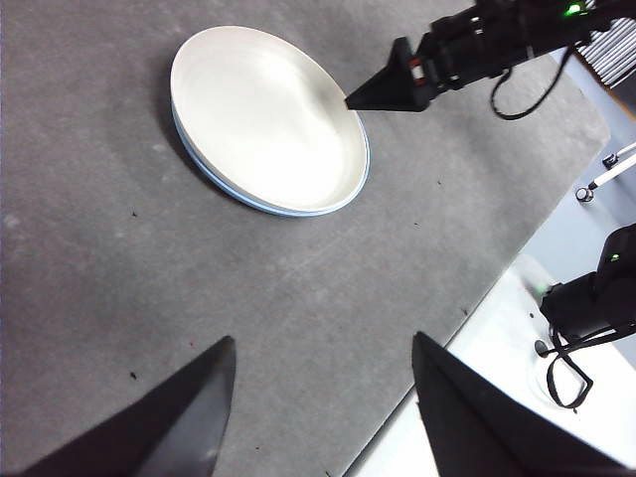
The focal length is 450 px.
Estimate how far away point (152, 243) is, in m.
0.350
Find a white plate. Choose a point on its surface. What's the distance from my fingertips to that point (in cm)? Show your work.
Where the fingertips would meet: at (329, 347), depth ≈ 12.3 cm
White plate: at (265, 124), depth ≈ 45.6 cm
Ahead = object depth − fingertip depth = 45.6 − 12.3 = 33.3 cm
Right of the fingertips ≈ -6.1 cm
Down from the fingertips ≈ -14.5 cm
Straight-line distance = √(ahead² + right² + down²) = √(33.3² + (-6.1)² + (-14.5)²) = 36.8 cm
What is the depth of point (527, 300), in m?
0.529
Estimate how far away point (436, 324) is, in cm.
45.1
